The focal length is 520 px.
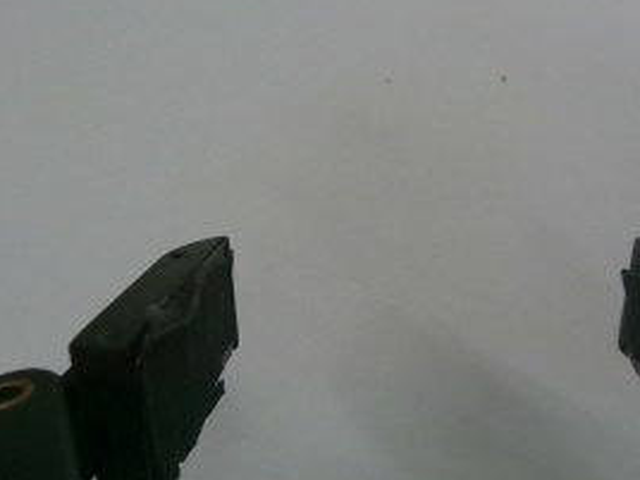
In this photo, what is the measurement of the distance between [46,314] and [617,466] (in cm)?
15.3

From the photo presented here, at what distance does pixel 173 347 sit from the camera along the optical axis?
0.248 feet

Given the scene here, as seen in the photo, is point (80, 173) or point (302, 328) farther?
point (80, 173)

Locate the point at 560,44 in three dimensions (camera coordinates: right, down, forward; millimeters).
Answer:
(96, -78, 196)

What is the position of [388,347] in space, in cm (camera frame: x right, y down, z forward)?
(1.9, 2.9, 13.8)

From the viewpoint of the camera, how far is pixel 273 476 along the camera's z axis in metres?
0.124

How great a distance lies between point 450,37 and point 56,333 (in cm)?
16.9

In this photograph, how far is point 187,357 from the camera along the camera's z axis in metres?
0.080

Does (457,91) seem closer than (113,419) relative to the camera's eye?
No

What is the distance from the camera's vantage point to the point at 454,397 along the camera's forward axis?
13.0cm

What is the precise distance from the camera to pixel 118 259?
0.158 metres

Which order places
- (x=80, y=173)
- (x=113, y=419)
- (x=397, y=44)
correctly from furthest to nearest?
(x=397, y=44) > (x=80, y=173) > (x=113, y=419)

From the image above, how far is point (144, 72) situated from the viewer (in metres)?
0.198

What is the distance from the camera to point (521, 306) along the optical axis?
14.1cm

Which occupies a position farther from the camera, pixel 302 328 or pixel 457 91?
pixel 457 91

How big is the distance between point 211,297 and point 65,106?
13.6cm

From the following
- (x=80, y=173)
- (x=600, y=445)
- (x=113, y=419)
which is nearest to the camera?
(x=113, y=419)

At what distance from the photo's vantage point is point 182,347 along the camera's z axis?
79 mm

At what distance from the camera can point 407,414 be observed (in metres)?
0.128

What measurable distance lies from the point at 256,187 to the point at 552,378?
0.340 feet

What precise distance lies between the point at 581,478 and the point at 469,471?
0.089 ft

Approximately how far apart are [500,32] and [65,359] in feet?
0.619

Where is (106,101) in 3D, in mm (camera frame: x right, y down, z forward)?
(-74, -49, 191)
